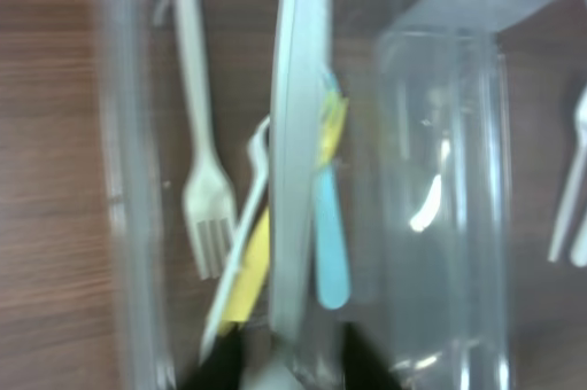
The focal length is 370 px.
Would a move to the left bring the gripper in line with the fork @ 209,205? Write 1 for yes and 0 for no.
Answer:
1
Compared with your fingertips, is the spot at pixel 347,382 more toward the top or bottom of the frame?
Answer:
bottom
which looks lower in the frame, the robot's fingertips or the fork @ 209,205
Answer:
the robot's fingertips
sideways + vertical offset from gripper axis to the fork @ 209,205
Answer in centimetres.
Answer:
left 4.9, then down 2.2
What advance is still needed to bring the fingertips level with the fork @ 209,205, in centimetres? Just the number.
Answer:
12.4
